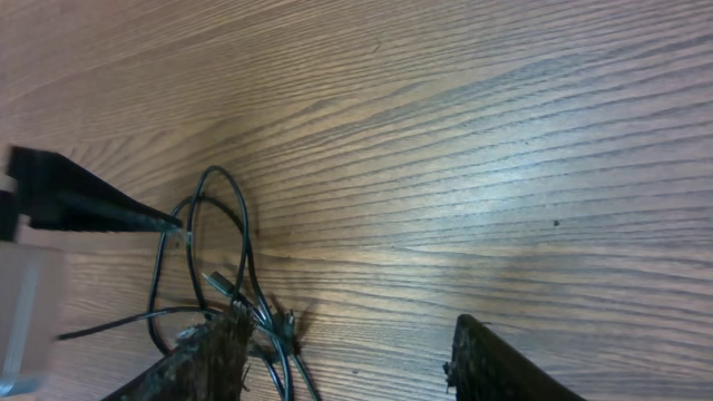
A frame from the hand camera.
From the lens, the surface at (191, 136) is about 35 cm away.
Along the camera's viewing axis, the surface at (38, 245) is 43 cm out.
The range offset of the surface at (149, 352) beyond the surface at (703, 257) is 15 cm.
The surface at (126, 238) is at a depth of 37 cm.
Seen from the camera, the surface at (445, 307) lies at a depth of 24 cm.
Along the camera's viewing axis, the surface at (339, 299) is 28 cm out.
